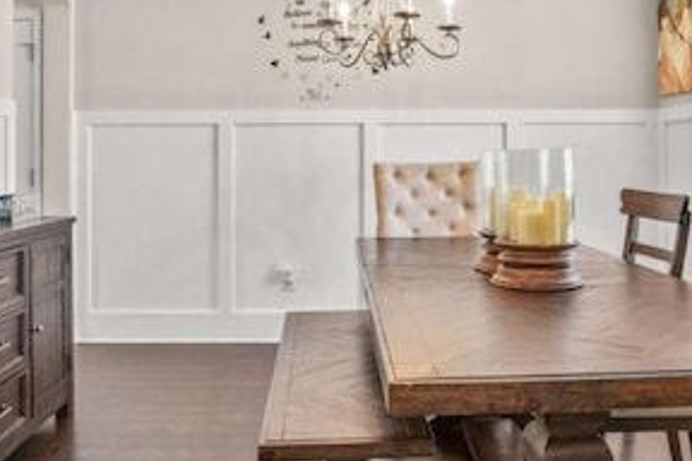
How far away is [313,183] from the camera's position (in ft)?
16.0

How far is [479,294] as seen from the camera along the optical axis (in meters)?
2.19

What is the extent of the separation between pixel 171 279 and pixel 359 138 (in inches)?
56.2

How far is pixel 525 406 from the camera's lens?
142 cm

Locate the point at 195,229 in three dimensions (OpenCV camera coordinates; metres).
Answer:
(-0.91, -0.02, 4.90)

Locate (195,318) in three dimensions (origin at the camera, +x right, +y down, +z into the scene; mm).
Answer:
(-904, 518, 4915)

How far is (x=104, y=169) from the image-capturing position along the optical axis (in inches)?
192

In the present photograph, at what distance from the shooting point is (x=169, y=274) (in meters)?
4.92

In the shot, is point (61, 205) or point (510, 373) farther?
point (61, 205)

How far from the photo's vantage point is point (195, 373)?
421 cm

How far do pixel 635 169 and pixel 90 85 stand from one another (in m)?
3.43

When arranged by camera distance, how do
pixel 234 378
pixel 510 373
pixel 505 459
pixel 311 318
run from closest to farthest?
pixel 510 373
pixel 505 459
pixel 311 318
pixel 234 378

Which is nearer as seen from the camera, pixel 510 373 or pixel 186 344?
pixel 510 373

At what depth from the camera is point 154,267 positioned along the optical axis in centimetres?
492

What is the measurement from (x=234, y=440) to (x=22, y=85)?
300 centimetres

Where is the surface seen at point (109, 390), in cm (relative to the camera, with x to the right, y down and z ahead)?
(-113, 75, 393)

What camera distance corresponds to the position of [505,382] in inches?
55.5

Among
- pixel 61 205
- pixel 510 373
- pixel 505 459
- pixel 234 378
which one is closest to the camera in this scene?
pixel 510 373

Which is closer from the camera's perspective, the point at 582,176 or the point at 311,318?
the point at 311,318

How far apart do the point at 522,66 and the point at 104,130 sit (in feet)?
8.56

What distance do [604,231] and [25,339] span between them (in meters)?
3.46

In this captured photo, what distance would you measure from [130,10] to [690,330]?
403 centimetres

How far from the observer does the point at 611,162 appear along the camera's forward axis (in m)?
4.95
